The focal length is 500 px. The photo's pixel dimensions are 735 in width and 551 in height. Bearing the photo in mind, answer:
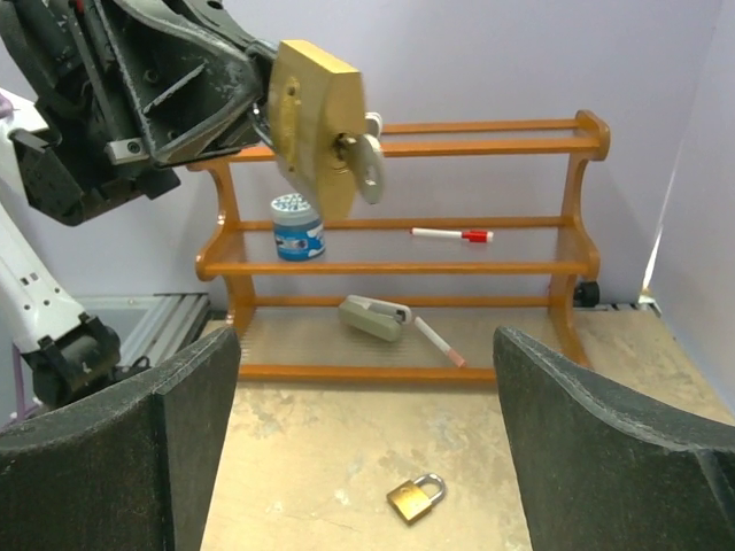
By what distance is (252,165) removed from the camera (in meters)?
0.72

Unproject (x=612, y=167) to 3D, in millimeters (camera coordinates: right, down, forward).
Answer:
(355, -157, 718)

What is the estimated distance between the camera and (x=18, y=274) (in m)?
0.50

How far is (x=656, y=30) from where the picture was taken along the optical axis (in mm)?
625

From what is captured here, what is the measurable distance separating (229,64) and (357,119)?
8.3 centimetres

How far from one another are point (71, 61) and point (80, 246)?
63.7 centimetres

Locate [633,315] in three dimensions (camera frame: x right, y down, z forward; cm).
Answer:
(40.9, 6.1, 76.0)

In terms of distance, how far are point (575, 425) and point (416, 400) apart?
1.836 ft

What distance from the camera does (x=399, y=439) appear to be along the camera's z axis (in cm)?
58.1

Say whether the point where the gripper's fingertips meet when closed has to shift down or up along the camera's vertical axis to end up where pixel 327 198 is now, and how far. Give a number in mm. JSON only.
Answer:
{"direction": "up", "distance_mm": 41}

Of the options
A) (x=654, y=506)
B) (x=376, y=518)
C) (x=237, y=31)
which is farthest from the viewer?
(x=376, y=518)

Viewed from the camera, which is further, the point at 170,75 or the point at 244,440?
the point at 244,440

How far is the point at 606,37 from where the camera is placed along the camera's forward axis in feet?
2.07

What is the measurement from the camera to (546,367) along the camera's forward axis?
106 millimetres

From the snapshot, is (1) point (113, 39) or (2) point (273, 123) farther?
(1) point (113, 39)

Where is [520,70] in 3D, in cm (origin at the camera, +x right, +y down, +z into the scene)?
(20.2, -27.0, 65.7)

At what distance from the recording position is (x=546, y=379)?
10.5cm

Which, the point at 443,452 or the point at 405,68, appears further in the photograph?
the point at 405,68

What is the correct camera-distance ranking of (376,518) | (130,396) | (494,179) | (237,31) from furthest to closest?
1. (494,179)
2. (376,518)
3. (237,31)
4. (130,396)

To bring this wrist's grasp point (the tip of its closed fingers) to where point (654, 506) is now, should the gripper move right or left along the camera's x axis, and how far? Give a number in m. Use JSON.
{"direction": "right", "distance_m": 0.039}

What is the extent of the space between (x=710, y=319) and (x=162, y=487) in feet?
2.39

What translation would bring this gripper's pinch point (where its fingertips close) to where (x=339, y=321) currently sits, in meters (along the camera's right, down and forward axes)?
(-0.043, 0.055, 0.625)

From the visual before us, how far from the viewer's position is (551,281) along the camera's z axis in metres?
0.75

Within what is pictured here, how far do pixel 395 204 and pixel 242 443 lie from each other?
40.0 cm

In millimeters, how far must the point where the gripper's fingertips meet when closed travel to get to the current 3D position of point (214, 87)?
130

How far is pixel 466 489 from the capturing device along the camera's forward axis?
20.32 inches
